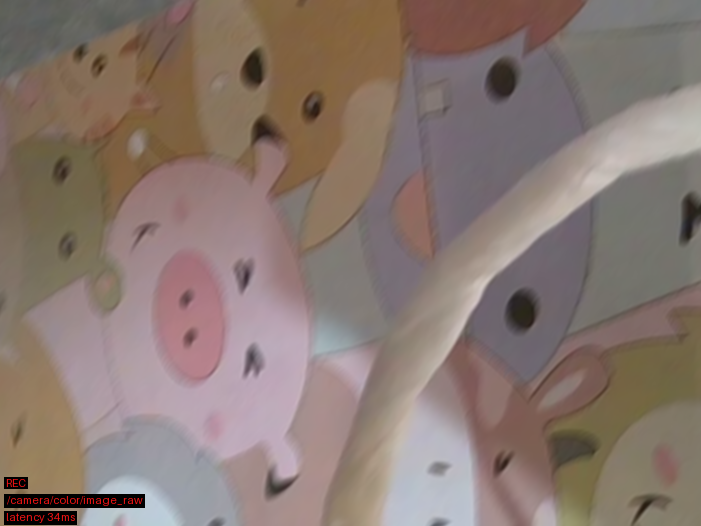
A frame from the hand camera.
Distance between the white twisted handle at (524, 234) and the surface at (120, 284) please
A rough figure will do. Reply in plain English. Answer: The vector from the white twisted handle at (524, 234) to the surface at (120, 284) has a length of 13 cm.
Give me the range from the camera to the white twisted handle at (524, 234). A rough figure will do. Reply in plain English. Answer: Looking through the camera, the white twisted handle at (524, 234) is about 7 cm away.
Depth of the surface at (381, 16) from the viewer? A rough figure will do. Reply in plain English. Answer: The photo places the surface at (381, 16) at a depth of 14 cm.
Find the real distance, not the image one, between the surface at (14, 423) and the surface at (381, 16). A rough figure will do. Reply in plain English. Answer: distance from the surface at (14, 423) to the surface at (381, 16) is roughly 13 cm
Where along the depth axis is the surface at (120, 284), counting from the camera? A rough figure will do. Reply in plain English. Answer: The surface at (120, 284) sits 18 cm from the camera.
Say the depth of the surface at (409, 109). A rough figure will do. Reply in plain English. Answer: The distance between the camera and the surface at (409, 109) comes out to 14 cm.
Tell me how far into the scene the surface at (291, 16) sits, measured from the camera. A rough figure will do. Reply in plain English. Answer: The camera sees the surface at (291, 16) at a depth of 16 cm.
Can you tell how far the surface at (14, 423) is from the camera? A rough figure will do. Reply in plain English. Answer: The distance between the camera and the surface at (14, 423) comes out to 20 cm.
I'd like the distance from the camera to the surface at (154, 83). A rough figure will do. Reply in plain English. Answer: Looking through the camera, the surface at (154, 83) is about 18 cm away.
